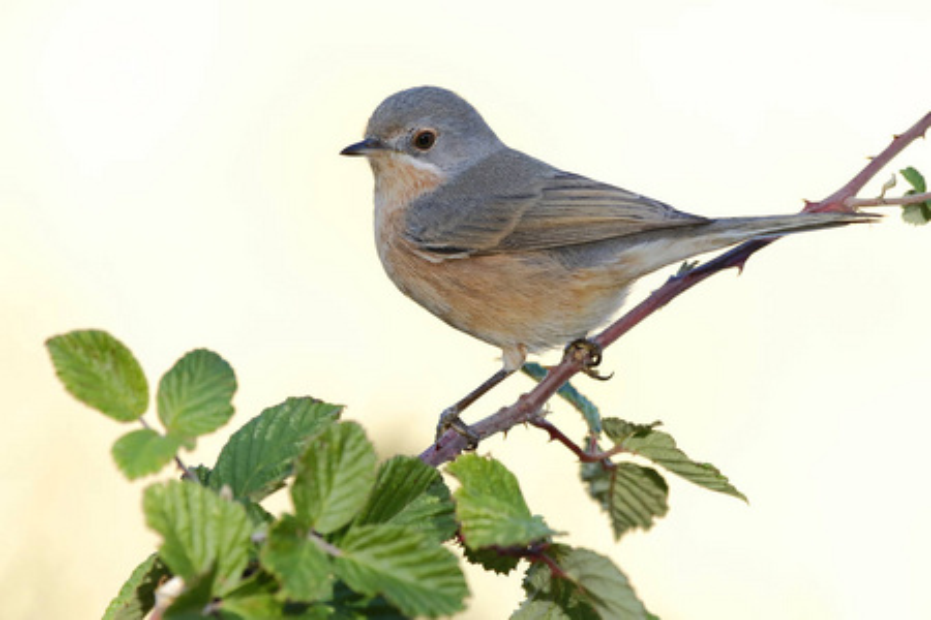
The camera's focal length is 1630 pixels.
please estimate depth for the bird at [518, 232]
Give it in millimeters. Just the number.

378

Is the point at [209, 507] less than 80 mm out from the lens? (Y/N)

N

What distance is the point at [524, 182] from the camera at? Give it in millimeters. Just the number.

394

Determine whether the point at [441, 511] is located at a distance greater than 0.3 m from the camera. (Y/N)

N

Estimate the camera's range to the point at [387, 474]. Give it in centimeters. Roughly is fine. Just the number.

21

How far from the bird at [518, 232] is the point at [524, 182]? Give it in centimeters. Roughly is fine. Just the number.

2

